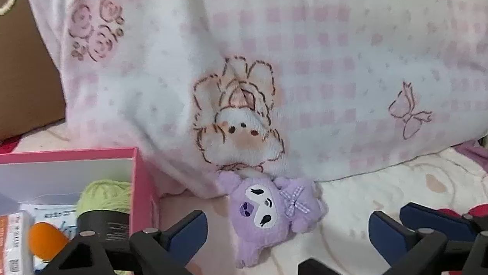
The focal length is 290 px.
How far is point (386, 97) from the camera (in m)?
0.328
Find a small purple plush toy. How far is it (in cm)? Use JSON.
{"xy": [265, 209], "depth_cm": 29.1}
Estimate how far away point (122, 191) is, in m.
0.230
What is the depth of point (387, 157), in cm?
37.6
